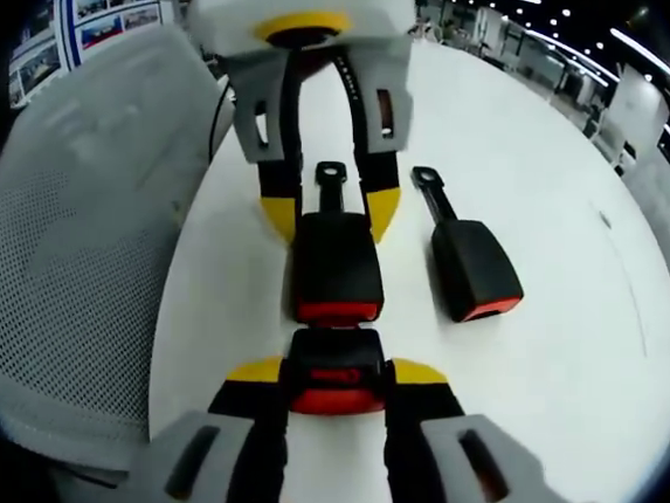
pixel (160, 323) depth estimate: 14 cm
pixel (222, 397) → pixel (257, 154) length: 12 cm
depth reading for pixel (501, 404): 12 cm
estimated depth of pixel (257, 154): 13 cm
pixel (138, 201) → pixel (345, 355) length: 22 cm
